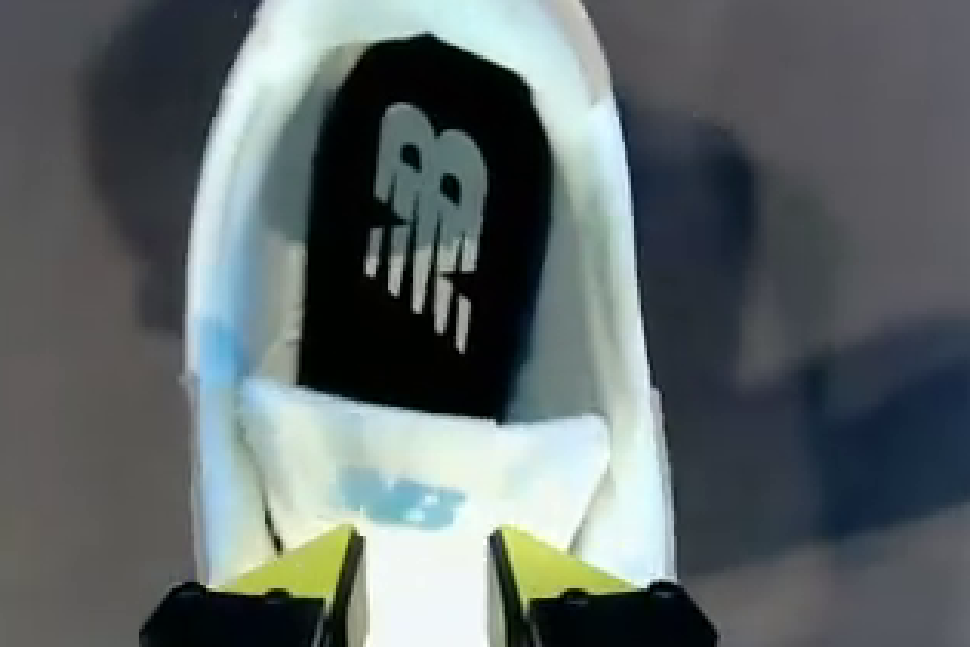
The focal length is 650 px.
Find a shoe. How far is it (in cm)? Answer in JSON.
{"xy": [417, 340], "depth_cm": 16.1}
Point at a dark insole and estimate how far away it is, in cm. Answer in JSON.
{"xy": [429, 170], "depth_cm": 15.5}
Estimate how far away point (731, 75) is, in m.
0.197
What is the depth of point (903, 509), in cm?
23.2
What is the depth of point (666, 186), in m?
0.202
